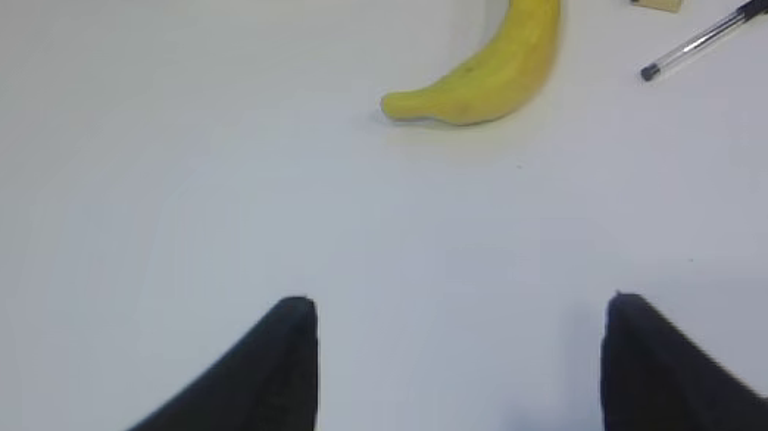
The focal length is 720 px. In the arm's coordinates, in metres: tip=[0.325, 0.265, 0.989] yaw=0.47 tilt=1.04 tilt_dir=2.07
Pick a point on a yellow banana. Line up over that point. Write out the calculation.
Yellow banana: at (498, 41)
Going straight down, the gripper lands: below the picture
Gap right in the picture ≈ 0.018 m
Gap up in the picture ≈ 0.269 m
Picture right, in the arm's axes = (cos(yaw), sin(yaw)) = (cos(0.47), sin(0.47)) = (0.892, 0.453)
Picture up, in the arm's axes = (-sin(yaw), cos(yaw)) = (-0.453, 0.892)
Move = gap right × picture right + gap up × picture up = 0.018 × (0.892, 0.453) + 0.269 × (-0.453, 0.892) = (-0.106, 0.248) m
Target = tip + move = (0.325, 0.265) + (-0.106, 0.248) = (0.219, 0.513) m
Length of the move = √((-0.106)² + 0.248²) = 0.270 m
Already lined up (within 0.02 m)? 0.270 ≥ 0.02, so no
